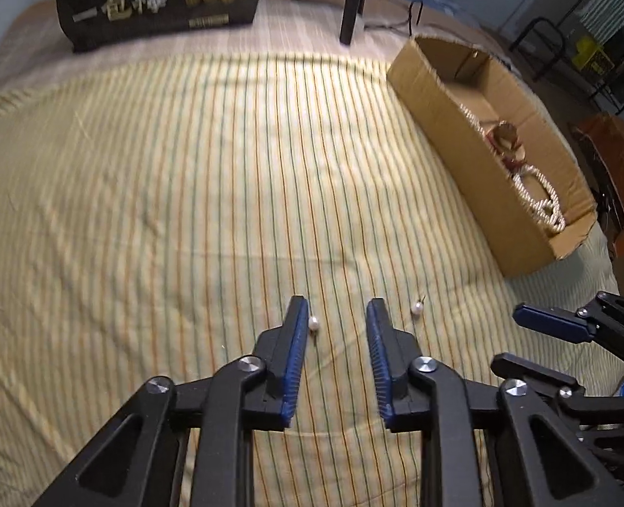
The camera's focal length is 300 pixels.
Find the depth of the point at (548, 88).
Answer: It's roughly 51.6 in from the lens.
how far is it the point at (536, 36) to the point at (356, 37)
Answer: It's about 91.9 in.
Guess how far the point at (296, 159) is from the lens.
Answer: About 9.1 in from the camera.
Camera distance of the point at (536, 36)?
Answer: About 53.6 in.
